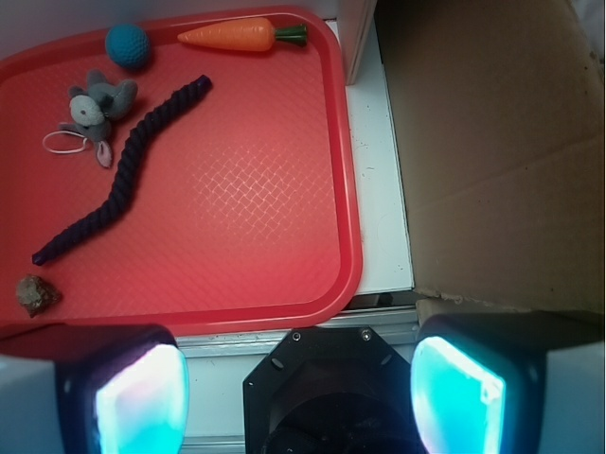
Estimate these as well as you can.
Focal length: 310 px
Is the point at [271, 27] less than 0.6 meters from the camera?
Yes

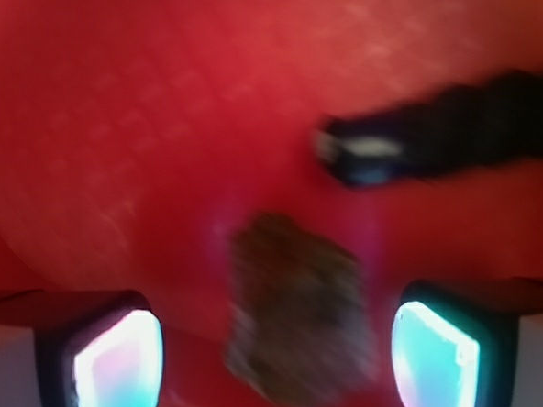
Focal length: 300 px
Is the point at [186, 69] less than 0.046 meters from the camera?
No

